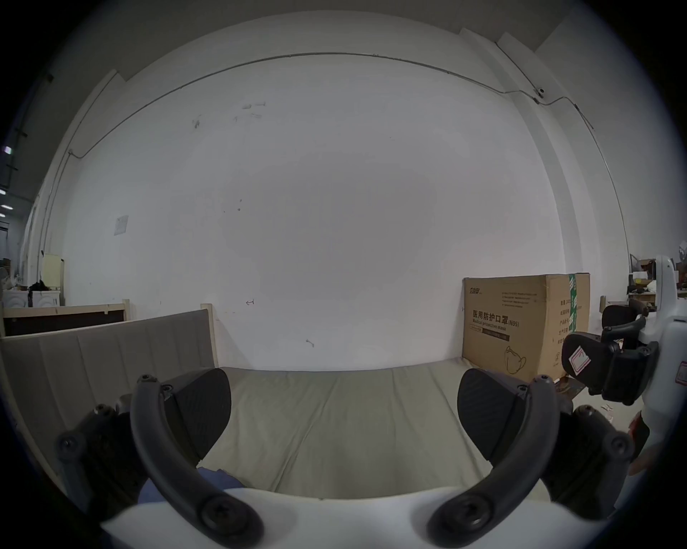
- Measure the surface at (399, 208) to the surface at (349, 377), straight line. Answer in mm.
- Roughly 971 millimetres in a straight line.
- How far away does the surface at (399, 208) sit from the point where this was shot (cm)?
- About 111.2 centimetres from the camera.
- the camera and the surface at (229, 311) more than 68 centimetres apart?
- yes
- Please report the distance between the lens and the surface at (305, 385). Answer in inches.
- Depth: 34.1 inches.
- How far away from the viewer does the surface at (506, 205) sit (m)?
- The surface at (506, 205) sits about 1.147 metres away.
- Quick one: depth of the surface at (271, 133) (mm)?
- It's about 1099 millimetres away.
